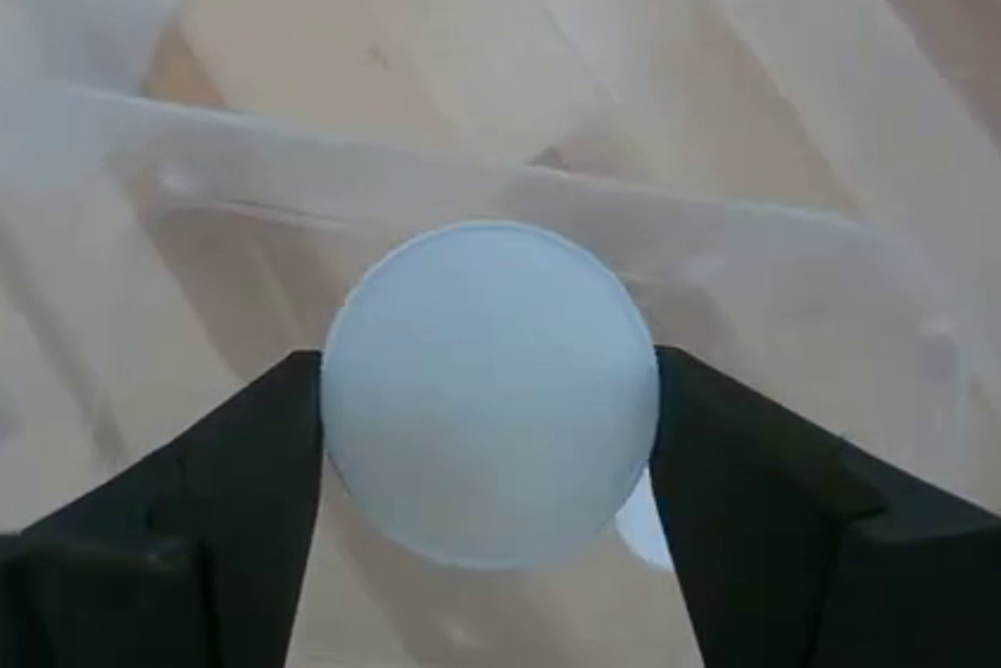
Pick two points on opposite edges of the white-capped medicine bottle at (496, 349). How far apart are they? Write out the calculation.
Physical span ≈ 4.6 cm
Opposite edges: (496, 222), (496, 569)
Apparent span = 569 - 222 = 347 px
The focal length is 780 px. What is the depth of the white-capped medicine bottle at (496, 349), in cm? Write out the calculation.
Distance = focal length * physical span / apparent span = 780 * 4.6 / 347 = 10.3 cm
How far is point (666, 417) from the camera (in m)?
0.093
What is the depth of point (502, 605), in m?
0.218
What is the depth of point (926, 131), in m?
0.228
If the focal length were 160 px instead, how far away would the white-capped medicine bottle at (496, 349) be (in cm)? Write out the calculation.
Distance = focal length * physical span / apparent span = 160 * 4.6 / 347 = 2.1 cm
